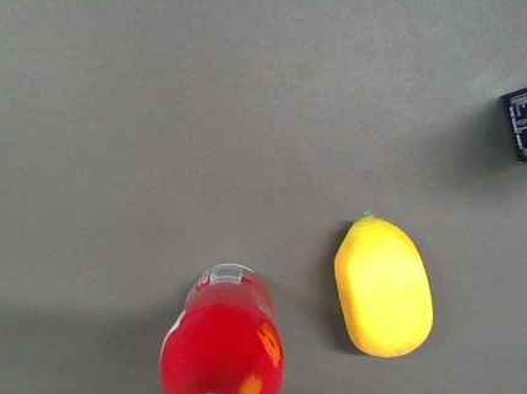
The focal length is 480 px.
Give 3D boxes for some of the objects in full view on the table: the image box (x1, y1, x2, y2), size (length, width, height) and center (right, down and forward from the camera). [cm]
1. yellow mango: [334, 214, 433, 357]; [7.8, 4.7, 4.7]; [6.6, 5.1, 28.2] cm

